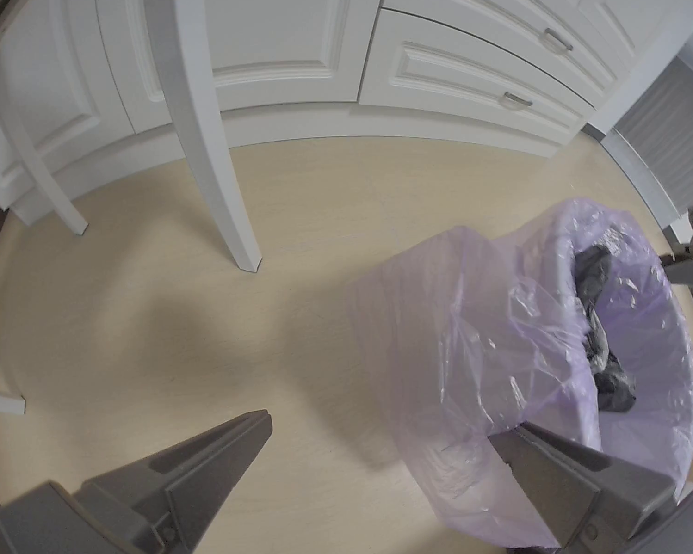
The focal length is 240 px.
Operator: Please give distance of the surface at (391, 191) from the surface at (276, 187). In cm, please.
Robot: Just about 20.3 cm.
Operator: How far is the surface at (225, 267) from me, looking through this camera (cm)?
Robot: Its depth is about 32.3 cm.
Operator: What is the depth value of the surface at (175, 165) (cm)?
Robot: That's 40.2 cm.
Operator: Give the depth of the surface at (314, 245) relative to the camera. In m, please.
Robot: Approximately 0.356 m.
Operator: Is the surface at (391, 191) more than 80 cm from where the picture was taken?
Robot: Nope.
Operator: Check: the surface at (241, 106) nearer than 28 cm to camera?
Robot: Nope.
